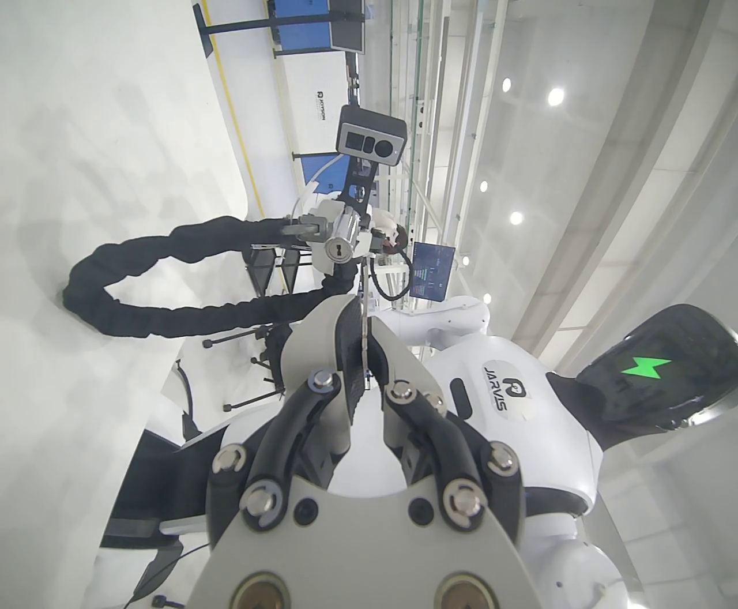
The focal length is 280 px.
Query: Point to the keyhole.
Result: <338, 249>
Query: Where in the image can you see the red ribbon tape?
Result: Not in view.
Query: How far is it from the surface at <260, 138> over to the surface at <403, 44>? Give it in meters. Leave out the unit.
Result: 2.6
